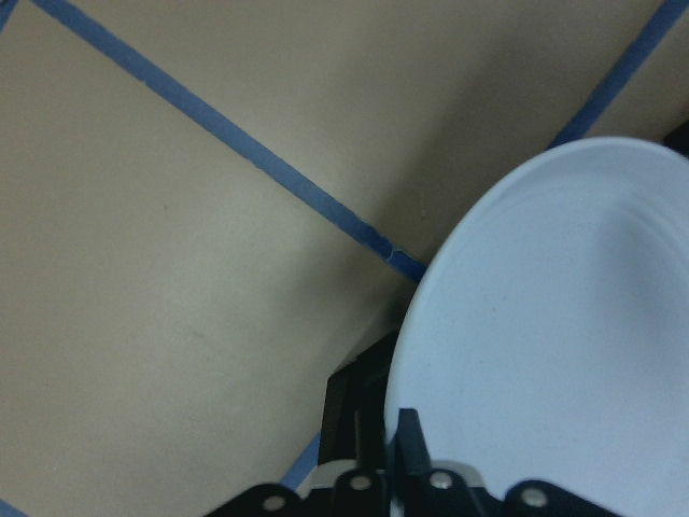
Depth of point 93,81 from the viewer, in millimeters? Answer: 220
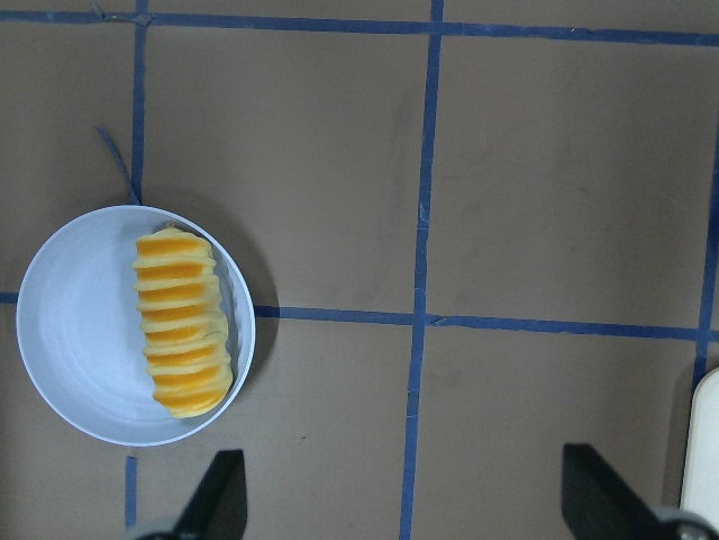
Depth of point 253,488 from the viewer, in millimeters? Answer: 463
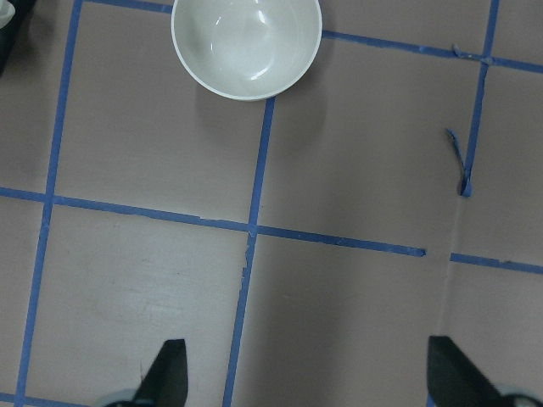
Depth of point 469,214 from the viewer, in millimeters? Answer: 467
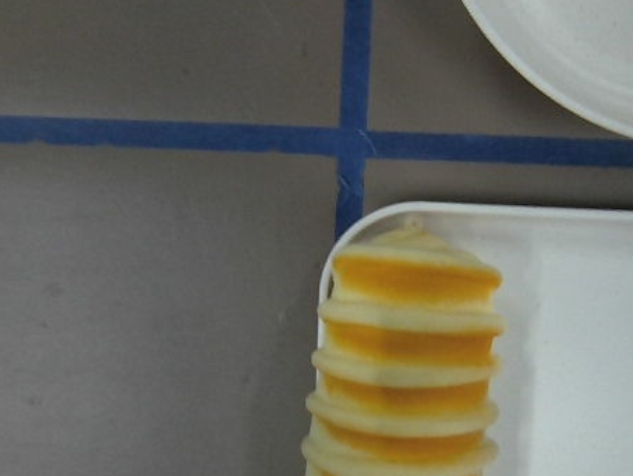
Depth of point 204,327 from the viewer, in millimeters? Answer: 250
